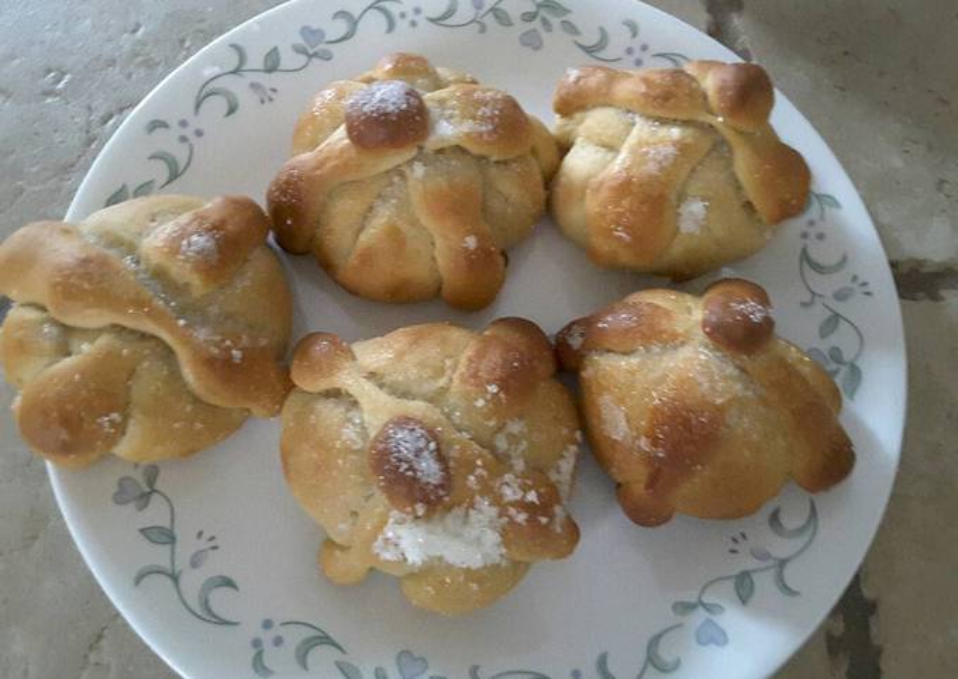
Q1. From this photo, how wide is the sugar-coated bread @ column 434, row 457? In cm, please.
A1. 9.6

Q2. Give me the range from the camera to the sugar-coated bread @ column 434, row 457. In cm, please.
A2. 41.9

